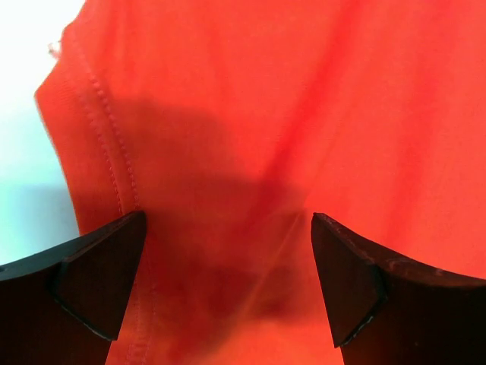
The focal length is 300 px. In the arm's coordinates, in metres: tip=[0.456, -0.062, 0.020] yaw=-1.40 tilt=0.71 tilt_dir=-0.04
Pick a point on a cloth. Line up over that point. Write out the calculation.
Cloth: pixel (231, 119)
Going straight down, the gripper lands at: (225, 217)
Offset right in the image: about 0.003 m
Offset up in the image: about 0.048 m
Image right, in the arm's axes = (cos(yaw), sin(yaw)) = (cos(-1.40), sin(-1.40)) = (0.170, -0.985)
Image up, in the arm's axes = (-sin(yaw), cos(yaw)) = (0.985, 0.170)
Move = offset right * image right + offset up * image up = 0.003 * (0.170, -0.985) + 0.048 * (0.985, 0.170) = (0.048, 0.005) m
Target = tip + move = (0.456, -0.062) + (0.048, 0.005) = (0.504, -0.057) m
Distance to move = sqrt(0.048^2 + 0.005^2) = 0.048 m
Lined up before moving (within 0.02 m)? 0.048 >= 0.02, so no
